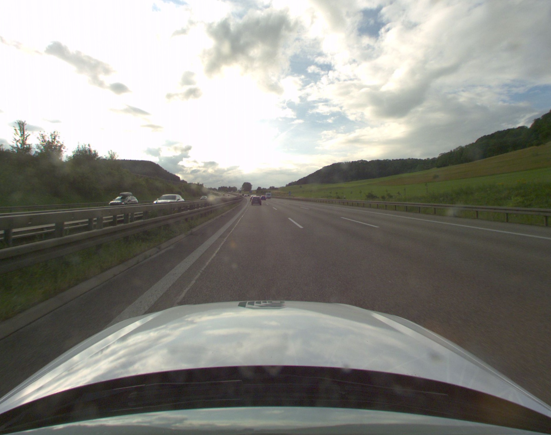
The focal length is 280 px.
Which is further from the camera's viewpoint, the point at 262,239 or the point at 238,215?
the point at 238,215

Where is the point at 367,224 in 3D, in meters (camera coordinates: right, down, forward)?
(4.60, 0.29, 14.89)

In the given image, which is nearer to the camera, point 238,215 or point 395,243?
point 395,243

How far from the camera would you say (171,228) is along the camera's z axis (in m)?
10.6

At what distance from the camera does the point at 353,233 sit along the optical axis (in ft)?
37.6

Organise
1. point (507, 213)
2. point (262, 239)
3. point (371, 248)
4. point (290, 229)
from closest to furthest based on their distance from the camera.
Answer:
1. point (371, 248)
2. point (262, 239)
3. point (290, 229)
4. point (507, 213)

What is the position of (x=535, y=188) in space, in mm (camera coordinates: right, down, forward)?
(17255, -1989, 20106)

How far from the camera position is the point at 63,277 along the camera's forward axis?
473 centimetres

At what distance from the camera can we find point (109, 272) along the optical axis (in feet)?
17.7

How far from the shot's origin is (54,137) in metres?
41.5

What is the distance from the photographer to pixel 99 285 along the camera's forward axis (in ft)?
15.8

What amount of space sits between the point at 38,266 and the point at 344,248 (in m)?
6.88

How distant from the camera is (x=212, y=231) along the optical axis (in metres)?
12.3

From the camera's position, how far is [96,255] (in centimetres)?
578

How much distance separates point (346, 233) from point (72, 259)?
29.6 ft

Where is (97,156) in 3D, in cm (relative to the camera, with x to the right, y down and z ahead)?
(-3420, -1140, 5156)

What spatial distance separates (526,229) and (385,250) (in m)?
8.20

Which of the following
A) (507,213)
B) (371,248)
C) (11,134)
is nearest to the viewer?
(371,248)

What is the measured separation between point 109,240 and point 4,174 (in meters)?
37.0

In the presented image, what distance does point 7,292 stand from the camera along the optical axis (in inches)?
152

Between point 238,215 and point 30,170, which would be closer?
point 238,215

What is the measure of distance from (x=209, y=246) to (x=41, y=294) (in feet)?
15.8

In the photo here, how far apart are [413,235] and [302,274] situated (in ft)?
22.3
